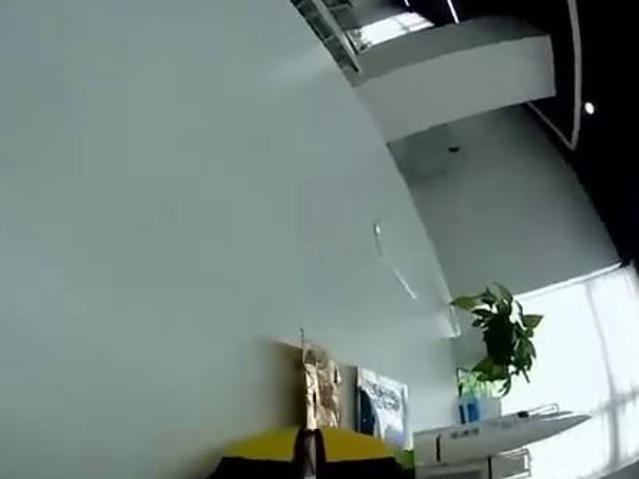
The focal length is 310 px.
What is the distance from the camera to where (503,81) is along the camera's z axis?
201.4 centimetres

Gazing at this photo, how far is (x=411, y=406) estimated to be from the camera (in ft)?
0.904

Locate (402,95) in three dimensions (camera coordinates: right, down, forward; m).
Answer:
(0.694, -1.230, 2.281)

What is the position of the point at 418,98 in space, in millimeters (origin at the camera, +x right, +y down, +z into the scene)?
(833, -1223, 2287)

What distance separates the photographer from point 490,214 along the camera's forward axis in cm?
255.4

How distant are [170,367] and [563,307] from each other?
2.845 m

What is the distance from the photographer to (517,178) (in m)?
2.555

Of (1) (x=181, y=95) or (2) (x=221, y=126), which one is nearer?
(1) (x=181, y=95)

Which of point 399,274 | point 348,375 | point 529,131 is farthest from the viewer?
point 529,131

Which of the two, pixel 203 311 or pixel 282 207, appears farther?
pixel 282 207

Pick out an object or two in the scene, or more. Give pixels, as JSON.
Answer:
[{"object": "gold sachet", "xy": [320, 395]}]

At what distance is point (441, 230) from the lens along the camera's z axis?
107.66 inches

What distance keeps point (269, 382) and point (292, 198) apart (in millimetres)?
110

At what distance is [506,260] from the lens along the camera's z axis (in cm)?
231.8

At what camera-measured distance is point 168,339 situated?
0.253 ft

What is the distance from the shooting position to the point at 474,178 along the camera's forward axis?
109.54 inches

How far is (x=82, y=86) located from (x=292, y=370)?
142 millimetres

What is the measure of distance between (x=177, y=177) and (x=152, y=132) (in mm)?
21
